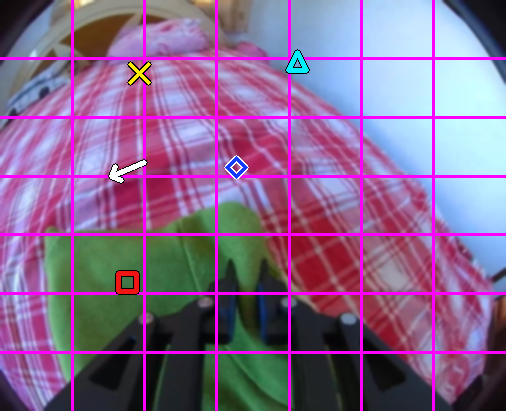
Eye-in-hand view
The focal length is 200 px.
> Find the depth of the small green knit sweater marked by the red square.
0.113 m.
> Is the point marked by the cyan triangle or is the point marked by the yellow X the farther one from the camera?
The point marked by the cyan triangle.
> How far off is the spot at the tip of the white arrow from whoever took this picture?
0.204 m.
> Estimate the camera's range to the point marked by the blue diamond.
0.246 m.
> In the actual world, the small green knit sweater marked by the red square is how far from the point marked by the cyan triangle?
1.974 m.
